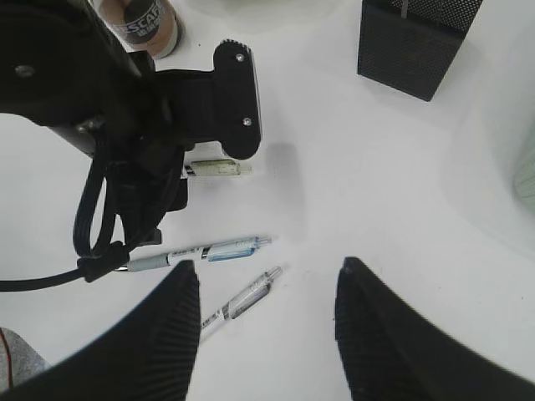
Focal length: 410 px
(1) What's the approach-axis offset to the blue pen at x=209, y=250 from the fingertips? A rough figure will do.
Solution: That'd be 0.22 meters.
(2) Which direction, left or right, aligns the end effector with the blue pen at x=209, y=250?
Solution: For the blue pen at x=209, y=250, it's left.
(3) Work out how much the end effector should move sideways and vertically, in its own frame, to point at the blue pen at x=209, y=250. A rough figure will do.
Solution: You'd move 0.05 meters to the left and 0.13 meters down.
